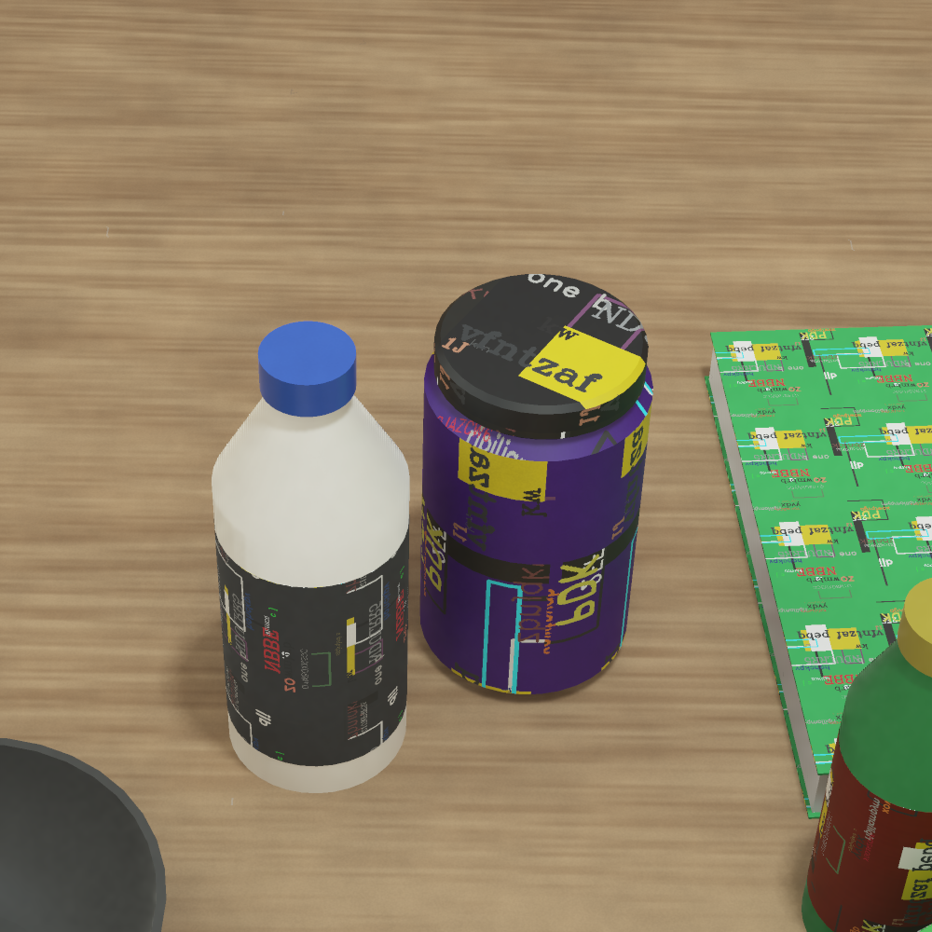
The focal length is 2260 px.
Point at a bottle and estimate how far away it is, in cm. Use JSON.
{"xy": [313, 571], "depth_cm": 71.1}
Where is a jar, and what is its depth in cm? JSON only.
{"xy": [532, 481], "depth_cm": 74.1}
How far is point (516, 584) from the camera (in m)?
0.776
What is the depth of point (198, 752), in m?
0.799
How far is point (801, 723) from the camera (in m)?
0.798
